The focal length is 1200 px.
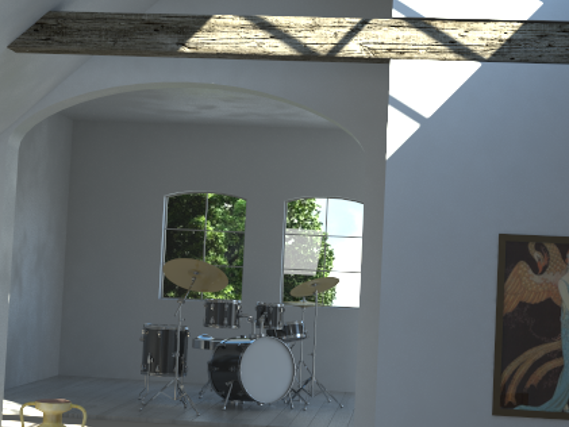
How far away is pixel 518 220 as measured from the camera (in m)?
6.96

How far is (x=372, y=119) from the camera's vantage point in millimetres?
8350

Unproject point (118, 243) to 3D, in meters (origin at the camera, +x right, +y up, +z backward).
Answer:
(-1.91, -0.35, -13.75)

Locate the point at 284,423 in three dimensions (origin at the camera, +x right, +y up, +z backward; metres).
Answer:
(0.00, -1.80, -10.29)

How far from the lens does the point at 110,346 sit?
13.7 m

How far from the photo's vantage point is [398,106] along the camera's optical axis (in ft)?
23.2

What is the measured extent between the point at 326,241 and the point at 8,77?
6361 millimetres

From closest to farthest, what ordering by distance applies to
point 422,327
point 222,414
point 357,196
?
point 422,327, point 222,414, point 357,196

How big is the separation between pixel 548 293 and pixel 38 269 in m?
7.22

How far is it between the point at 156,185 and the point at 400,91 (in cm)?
702

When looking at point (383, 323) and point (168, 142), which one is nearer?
point (383, 323)

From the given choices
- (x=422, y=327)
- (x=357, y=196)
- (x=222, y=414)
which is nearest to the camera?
(x=422, y=327)

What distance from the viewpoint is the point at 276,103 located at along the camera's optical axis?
38.4 feet

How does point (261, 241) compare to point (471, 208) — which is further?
point (261, 241)

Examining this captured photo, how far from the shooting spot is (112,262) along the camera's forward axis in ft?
45.1

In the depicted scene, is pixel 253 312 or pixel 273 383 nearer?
pixel 273 383

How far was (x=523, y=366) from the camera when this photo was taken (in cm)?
691

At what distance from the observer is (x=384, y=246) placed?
7.03 metres

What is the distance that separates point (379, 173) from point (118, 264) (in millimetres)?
6041

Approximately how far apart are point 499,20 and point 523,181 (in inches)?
38.1

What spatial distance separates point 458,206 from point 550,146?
2.07ft

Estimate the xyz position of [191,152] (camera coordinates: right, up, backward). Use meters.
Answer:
(-1.07, 0.70, -13.71)

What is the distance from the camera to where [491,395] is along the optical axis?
6922mm
